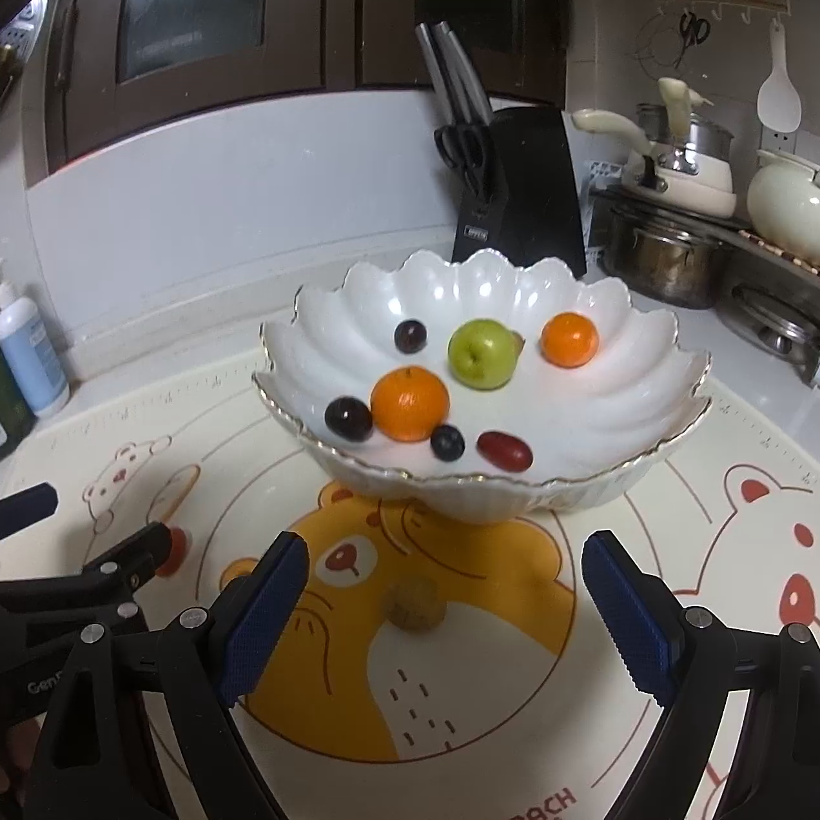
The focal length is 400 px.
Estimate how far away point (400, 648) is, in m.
0.153
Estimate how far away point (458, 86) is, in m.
0.290
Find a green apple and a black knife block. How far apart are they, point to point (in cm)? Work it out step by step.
Green apple: at (483, 350), depth ≈ 25.7 cm
Black knife block: at (530, 213), depth ≈ 39.1 cm
Difference across the image ≈ 20.0 cm
Depth difference = 39.1 - 25.7 = 13.4 cm
Total distance = √(difference across the image² + depth difference²) = √(20.0² + 13.4²) = 24.1 cm
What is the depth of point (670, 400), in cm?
21.9
